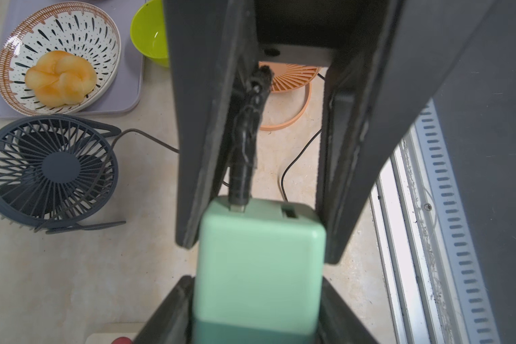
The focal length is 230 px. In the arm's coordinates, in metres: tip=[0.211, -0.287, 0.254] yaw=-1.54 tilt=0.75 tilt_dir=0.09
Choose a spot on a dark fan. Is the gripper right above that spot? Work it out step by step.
Dark fan: pixel (47, 161)
Spot straight below the gripper: (243, 279)
Error right in the picture ~ -0.234 m
Error up in the picture ~ 0.083 m
Picture right, in the arm's axes = (cos(yaw), sin(yaw)) = (cos(-1.54), sin(-1.54)) = (0.031, -1.000)
Picture up, in the arm's axes = (-sin(yaw), cos(yaw)) = (1.000, 0.031)
Move = error right * picture right + error up * picture up = -0.234 * (0.031, -1.000) + 0.083 * (1.000, 0.031) = (0.076, 0.237) m
New position = tip + move = (0.211, -0.287) + (0.076, 0.237) = (0.287, -0.050) m
Distance to move = sqrt(0.076**2 + 0.237**2) = 0.249 m
Lined up (within 0.02 m)? 0.249 >= 0.02, so no
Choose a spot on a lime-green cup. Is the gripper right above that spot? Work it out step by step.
Lime-green cup: pixel (148, 22)
Spot straight below the gripper: (243, 279)
Error right in the picture ~ -0.171 m
Error up in the picture ~ 0.324 m
Picture right, in the arm's axes = (cos(yaw), sin(yaw)) = (cos(-1.54), sin(-1.54)) = (0.031, -1.000)
Picture up, in the arm's axes = (-sin(yaw), cos(yaw)) = (1.000, 0.031)
Move = error right * picture right + error up * picture up = -0.171 * (0.031, -1.000) + 0.324 * (1.000, 0.031) = (0.319, 0.181) m
New position = tip + move = (0.211, -0.287) + (0.319, 0.181) = (0.530, -0.106) m
Distance to move = sqrt(0.319**2 + 0.181**2) = 0.367 m
Lined up (within 0.02 m)? 0.367 >= 0.02, so no
